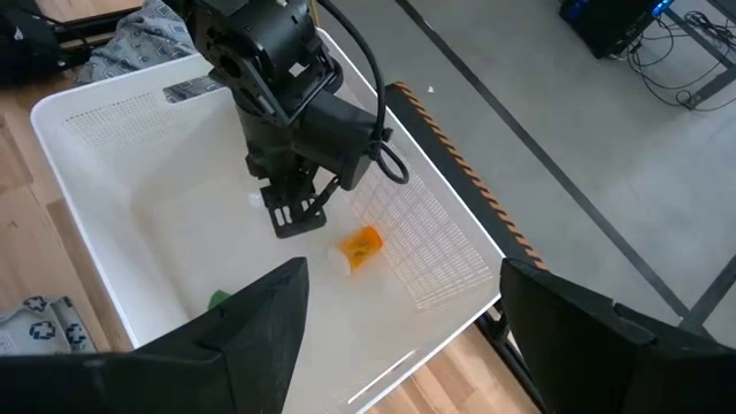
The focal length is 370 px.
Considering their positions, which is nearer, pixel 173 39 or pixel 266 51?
pixel 266 51

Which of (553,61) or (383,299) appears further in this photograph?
(553,61)

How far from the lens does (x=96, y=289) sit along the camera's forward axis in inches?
18.01

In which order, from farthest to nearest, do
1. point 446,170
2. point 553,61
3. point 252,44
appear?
point 553,61, point 446,170, point 252,44

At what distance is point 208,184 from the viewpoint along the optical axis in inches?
21.27

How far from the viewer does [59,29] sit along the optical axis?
22.89 inches

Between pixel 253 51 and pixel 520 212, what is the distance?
5.577ft

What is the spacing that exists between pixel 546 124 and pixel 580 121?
247 millimetres

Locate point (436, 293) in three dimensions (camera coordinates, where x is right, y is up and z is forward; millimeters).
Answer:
(78, -110, 479)

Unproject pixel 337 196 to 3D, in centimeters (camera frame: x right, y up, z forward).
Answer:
(-5.9, 1.8, 58.2)

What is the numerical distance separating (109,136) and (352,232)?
0.321 metres

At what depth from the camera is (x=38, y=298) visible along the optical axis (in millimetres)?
410

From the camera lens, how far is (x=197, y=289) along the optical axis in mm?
481

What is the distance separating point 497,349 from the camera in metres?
0.533

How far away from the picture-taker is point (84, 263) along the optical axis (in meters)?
0.467

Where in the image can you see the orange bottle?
[362, 248]

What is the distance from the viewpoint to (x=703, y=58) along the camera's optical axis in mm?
2401

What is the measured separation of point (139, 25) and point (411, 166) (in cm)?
45.1
